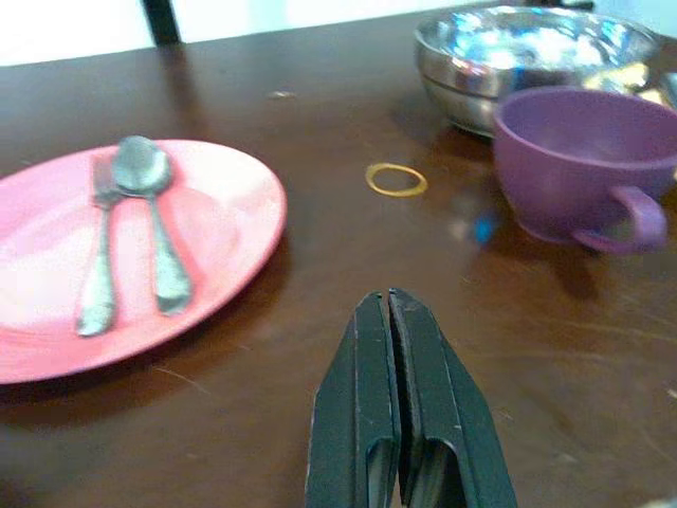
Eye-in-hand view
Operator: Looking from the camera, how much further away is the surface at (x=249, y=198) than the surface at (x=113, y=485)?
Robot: About 4.8 inches
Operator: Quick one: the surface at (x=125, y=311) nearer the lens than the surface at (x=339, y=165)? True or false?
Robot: True
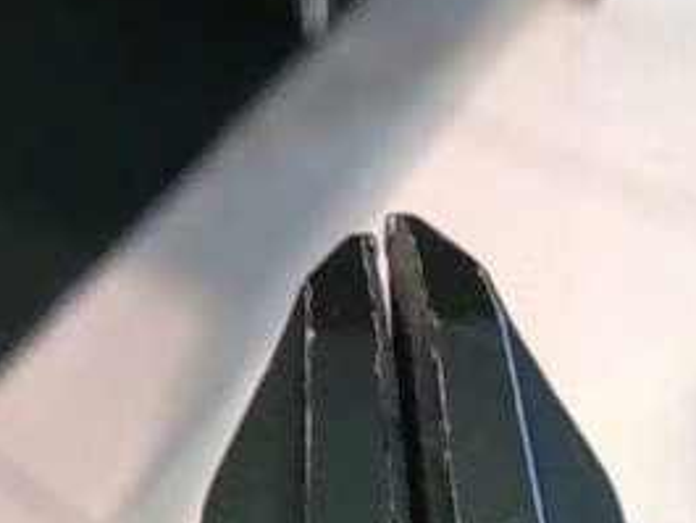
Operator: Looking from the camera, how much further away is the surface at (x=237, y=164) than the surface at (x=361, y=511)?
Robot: About 41.9 inches
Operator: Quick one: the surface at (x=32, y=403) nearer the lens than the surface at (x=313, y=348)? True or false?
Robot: False
